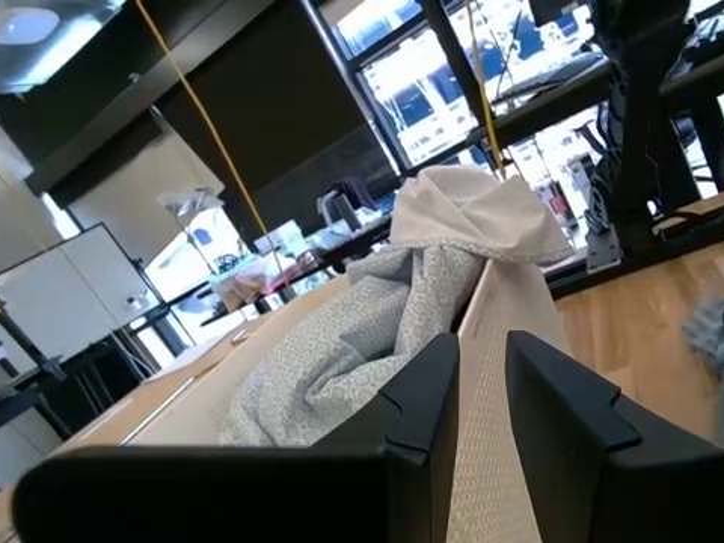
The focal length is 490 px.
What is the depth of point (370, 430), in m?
0.063
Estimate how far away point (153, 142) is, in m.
3.406
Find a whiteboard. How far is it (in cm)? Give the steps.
Location: (68, 291)
Edges: (36, 255), (82, 349)
Span in pixels = sqrt((82 - 36)**2 + (349 - 255)**2) = 105 px
Actual span ~ 71.5 cm
Depth = focal length * actual span / span in pixels = 490 * 71.5 / 105 = 333.7 cm
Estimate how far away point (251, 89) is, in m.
3.274
